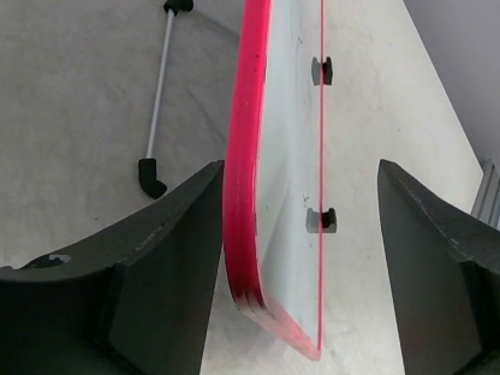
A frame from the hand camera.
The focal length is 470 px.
how far in front of the tool tip is the thin metal rod, along the approach
I need it in inches. Just the number.
Answer:
7.2
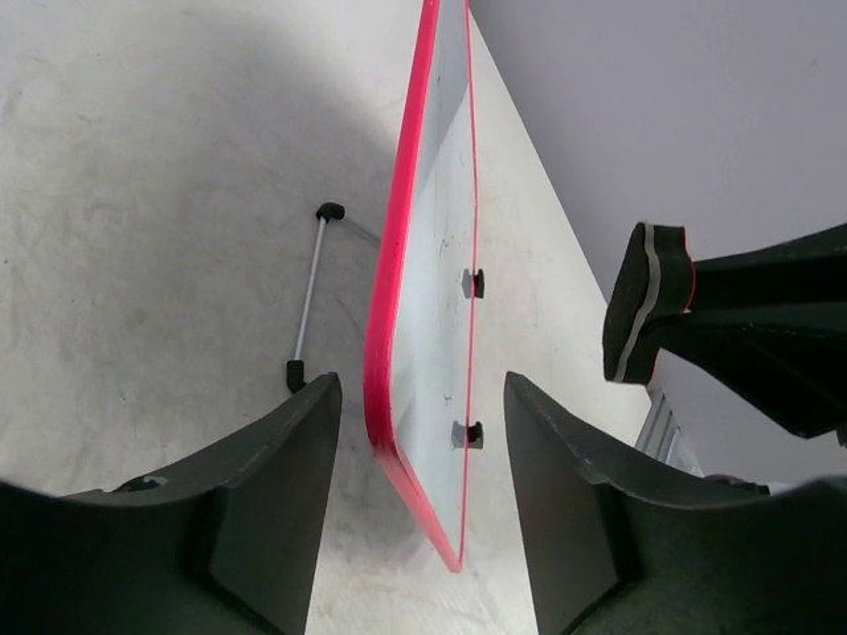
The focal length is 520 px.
how far in front of the tool tip is the thin metal rod @ (322, 224), along the approach
I need it in inches. Just the number.
Answer:
8.6
